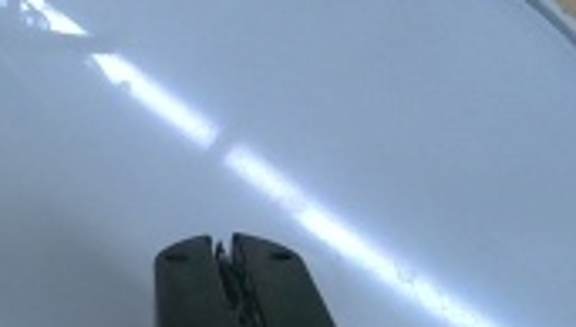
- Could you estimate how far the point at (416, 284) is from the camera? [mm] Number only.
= 167
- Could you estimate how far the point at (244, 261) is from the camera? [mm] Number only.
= 114
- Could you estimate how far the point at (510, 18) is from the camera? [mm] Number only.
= 175
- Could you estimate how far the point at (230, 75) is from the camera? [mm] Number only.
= 167
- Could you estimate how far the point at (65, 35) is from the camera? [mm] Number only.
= 163
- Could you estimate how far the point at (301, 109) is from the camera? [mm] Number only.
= 168
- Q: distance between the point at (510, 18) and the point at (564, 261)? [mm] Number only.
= 54
